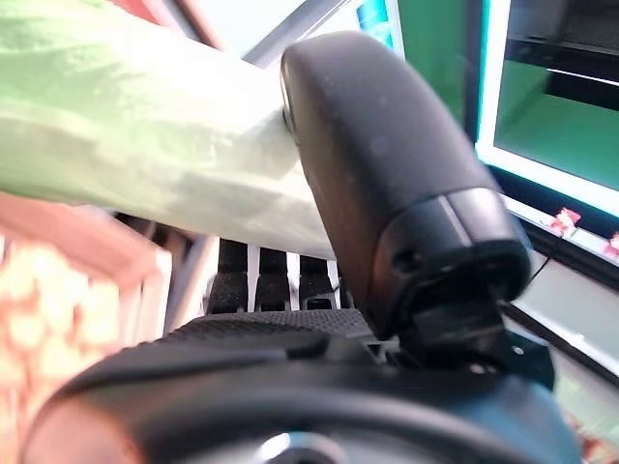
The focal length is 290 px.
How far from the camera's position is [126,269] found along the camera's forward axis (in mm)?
490

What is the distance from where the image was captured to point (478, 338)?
0.054 meters

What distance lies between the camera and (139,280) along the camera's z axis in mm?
484

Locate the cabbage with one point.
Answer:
(146,164)

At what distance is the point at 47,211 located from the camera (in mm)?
416

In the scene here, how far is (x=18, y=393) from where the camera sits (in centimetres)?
32.7

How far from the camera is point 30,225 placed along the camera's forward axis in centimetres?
41.5

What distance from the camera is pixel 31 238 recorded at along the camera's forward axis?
1.376 feet

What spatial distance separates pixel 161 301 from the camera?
0.464 meters
